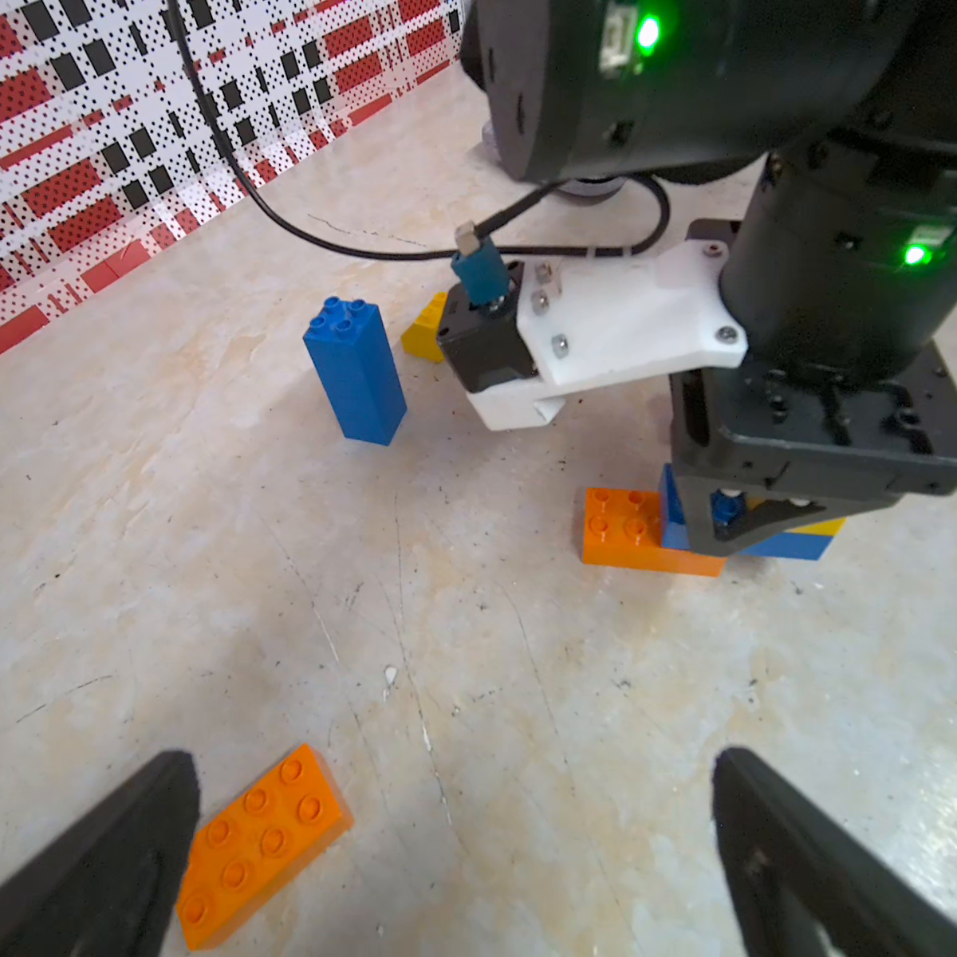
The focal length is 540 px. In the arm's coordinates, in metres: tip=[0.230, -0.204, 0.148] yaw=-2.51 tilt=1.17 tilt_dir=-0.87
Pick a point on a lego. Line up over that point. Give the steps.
Lego: pixel (283, 822)
Going straight down, the gripper lands at: (507, 866)
Offset right in the image ~ -0.082 m
Offset up in the image ~ 0.013 m
Image right, in the arm's axes = (cos(yaw), sin(yaw)) = (cos(-2.51), sin(-2.51)) = (-0.807, -0.590)
Image up, in the arm's axes = (-sin(yaw), cos(yaw)) = (0.590, -0.807)
Move = offset right * image right + offset up * image up = -0.082 * (-0.807, -0.590) + 0.013 * (0.590, -0.807) = (0.074, 0.038) m
New position = tip + move = (0.230, -0.204) + (0.074, 0.038) = (0.304, -0.166) m
Length of the move = sqrt(0.074**2 + 0.038**2) = 0.083 m
Lined up before moving (within 0.02 m)? 0.083 >= 0.02, so no
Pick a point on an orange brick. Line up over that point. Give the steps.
Orange brick: pixel (624, 526)
Going straight down, the gripper lands at: (507, 866)
Offset right in the image ~ 0.066 m
Offset up in the image ~ 0.123 m
Image right, in the arm's axes = (cos(yaw), sin(yaw)) = (cos(-2.51), sin(-2.51)) = (-0.807, -0.590)
Image up, in the arm's axes = (-sin(yaw), cos(yaw)) = (0.590, -0.807)
Move = offset right * image right + offset up * image up = 0.066 * (-0.807, -0.590) + 0.123 * (0.590, -0.807) = (0.019, -0.138) m
New position = tip + move = (0.230, -0.204) + (0.019, -0.138) = (0.249, -0.342) m
Length of the move = sqrt(0.019**2 + (-0.138)**2) = 0.139 m
Lined up before moving (within 0.02 m)? 0.139 >= 0.02, so no
